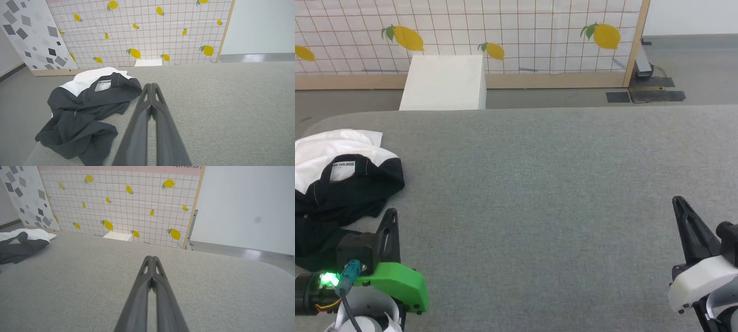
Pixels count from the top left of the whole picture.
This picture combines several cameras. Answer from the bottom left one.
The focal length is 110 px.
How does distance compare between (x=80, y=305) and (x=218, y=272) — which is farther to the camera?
(x=218, y=272)

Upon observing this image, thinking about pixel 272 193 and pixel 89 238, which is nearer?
pixel 89 238

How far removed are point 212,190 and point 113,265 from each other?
938mm

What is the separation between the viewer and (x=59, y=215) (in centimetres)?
106.9

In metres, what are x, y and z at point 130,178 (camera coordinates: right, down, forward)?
(-0.115, -0.481, 0.772)

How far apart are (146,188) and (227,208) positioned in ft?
2.168

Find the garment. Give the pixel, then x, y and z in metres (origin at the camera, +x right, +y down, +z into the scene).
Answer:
[20, 244], at (-0.389, -0.011, 0.331)

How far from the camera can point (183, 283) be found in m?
0.278

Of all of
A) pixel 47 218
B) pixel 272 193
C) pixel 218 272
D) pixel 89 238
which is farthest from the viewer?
pixel 47 218

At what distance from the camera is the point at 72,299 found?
9.08 inches

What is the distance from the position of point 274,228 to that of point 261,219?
14.4cm

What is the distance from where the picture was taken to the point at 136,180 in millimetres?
771

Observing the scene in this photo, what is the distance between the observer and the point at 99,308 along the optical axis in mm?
218

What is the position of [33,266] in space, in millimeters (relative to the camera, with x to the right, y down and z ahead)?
(-316, 51, 304)

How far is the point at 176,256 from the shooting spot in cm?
38.2

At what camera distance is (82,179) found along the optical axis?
84.2 cm

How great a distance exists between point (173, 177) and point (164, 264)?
0.635m

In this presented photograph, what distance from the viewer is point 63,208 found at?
1018 millimetres
